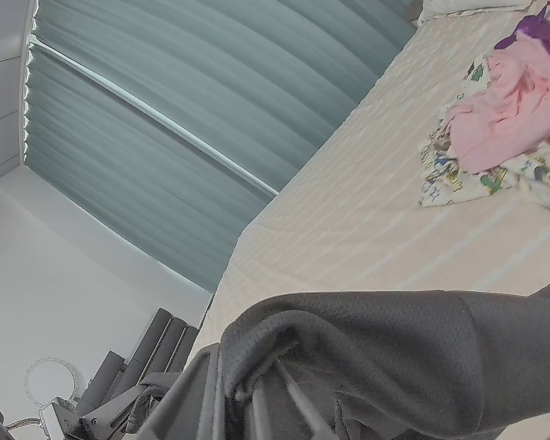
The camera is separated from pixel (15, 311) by 158.7 centimeters.
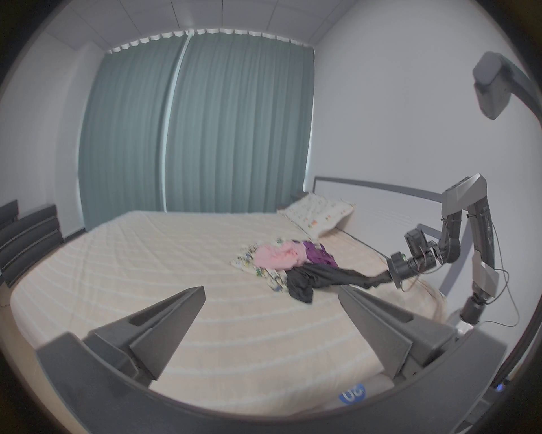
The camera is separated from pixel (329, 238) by 103.3 centimeters.
